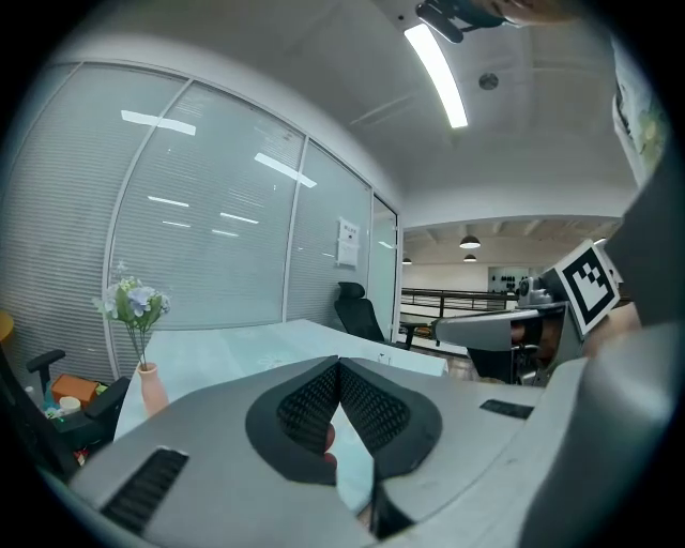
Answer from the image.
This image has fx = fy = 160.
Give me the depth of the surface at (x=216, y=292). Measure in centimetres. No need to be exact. Estimated at 80 centimetres.
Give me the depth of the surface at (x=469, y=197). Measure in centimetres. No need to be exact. Estimated at 216 centimetres.
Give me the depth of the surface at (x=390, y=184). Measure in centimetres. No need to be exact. Estimated at 250 centimetres.
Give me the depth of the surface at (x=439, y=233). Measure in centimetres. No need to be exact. Estimated at 458 centimetres.
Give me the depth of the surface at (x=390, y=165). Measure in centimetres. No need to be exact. Estimated at 254 centimetres.
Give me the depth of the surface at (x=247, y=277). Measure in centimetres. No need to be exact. Estimated at 94 centimetres.
